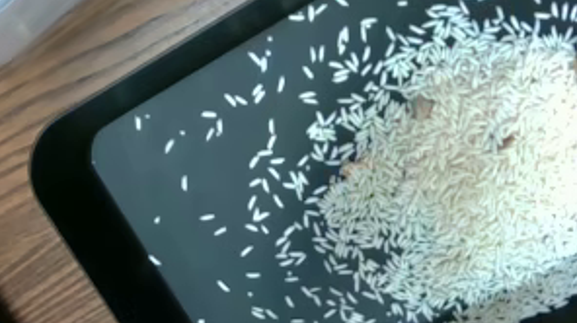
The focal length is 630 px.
Q1. Estimate how far from the lens pixel 162,117 is. I need it in inches.
A1. Approximately 10.8 inches.

Q2. Can you tell if pixel 562,123 is more than 20 inches away from the camera? Answer yes or no.
A2. No.

Q3. If I'm looking through this camera, how far away is pixel 258,238 (inches)?
A3. Approximately 11.1 inches.

Q4. Estimate how far pixel 562,123 lies from pixel 258,238 in the physical scene. I need it in inches.
A4. Approximately 5.4 inches.

Q5. How far off is pixel 0,179 from whoever took this picture (inches)?
A5. Approximately 11.3 inches.

